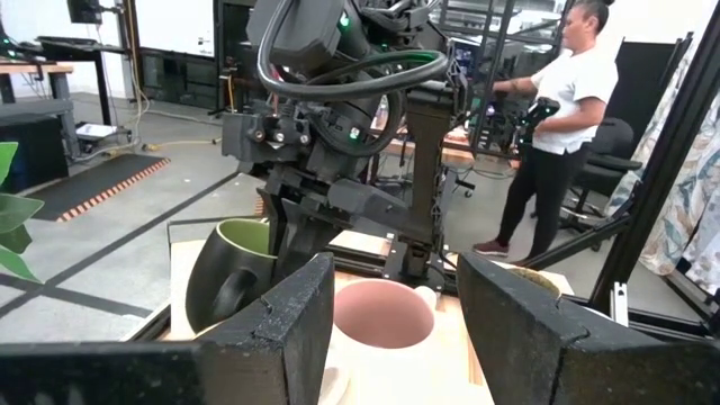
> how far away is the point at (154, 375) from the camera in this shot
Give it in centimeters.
Around 4 centimetres.
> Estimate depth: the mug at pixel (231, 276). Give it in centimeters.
Around 31 centimetres.
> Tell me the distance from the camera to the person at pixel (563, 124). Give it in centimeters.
Around 200 centimetres.
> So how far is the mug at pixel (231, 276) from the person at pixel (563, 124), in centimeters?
Around 215 centimetres.
